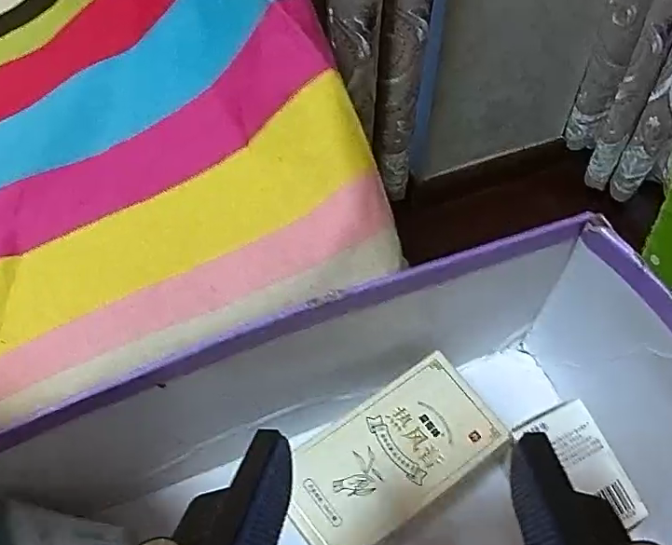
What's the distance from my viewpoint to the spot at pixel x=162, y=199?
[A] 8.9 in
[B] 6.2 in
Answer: A
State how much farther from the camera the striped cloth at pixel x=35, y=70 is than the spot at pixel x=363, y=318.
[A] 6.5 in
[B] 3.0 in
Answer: B
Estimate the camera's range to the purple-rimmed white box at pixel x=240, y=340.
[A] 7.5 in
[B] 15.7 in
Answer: A
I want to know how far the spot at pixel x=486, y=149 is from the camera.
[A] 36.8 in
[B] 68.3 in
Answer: A
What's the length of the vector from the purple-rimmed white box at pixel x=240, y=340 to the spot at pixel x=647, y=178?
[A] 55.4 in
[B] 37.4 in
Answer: B
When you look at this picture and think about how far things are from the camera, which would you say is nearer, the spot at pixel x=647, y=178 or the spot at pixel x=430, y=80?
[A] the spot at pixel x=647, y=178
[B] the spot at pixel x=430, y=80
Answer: B
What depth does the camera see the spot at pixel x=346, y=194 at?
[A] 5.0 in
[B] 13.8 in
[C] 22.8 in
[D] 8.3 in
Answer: D
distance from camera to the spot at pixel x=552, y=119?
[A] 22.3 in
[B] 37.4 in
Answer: B
